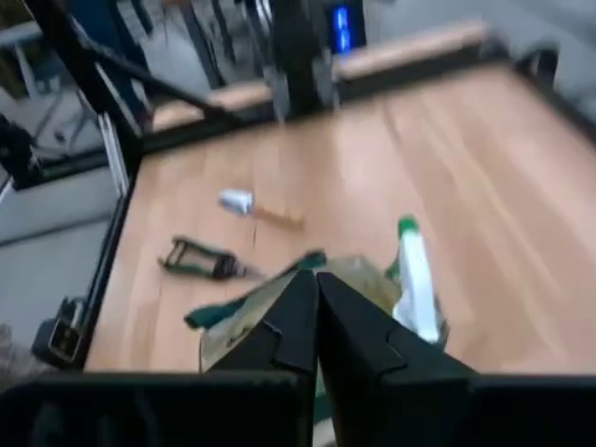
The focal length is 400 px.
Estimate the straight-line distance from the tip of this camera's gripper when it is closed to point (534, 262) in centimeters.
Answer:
42.5

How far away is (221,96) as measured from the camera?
867 mm

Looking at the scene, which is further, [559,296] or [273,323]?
[559,296]

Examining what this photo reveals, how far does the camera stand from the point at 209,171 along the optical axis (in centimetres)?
70.8

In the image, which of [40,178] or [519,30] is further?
[519,30]

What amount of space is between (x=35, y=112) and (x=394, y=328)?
382.0cm

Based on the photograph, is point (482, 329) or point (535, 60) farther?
point (535, 60)

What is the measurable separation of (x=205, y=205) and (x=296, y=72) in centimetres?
28.8

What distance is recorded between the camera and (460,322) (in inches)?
16.63

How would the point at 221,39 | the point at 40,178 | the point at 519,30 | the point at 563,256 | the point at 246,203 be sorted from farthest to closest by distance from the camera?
the point at 221,39
the point at 519,30
the point at 40,178
the point at 246,203
the point at 563,256

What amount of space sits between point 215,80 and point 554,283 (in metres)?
2.100

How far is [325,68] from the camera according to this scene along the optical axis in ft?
2.372

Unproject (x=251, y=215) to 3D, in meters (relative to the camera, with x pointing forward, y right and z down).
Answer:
(0.606, -0.071, -0.012)

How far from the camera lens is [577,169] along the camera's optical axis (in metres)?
0.526

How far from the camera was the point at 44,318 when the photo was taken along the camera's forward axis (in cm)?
164.3

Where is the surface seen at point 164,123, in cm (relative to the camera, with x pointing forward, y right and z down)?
(83.0, -28.0, -20.9)

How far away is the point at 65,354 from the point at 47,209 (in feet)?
6.786

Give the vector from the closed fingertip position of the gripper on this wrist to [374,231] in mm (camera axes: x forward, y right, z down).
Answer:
(423, 93, -8)

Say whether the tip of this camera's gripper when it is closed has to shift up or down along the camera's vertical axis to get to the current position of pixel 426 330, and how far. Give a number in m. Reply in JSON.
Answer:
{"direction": "down", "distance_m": 0.052}

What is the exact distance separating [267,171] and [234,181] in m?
0.059

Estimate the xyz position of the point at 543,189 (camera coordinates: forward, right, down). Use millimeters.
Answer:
(517, 308, -43)

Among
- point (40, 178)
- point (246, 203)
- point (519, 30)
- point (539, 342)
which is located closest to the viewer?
point (539, 342)

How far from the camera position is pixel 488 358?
392mm

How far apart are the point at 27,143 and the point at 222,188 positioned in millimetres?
453

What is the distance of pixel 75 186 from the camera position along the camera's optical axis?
7.511 feet

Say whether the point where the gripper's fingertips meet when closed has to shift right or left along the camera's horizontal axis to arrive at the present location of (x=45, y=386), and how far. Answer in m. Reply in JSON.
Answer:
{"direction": "left", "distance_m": 0.028}

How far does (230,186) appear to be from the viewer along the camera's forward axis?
666mm
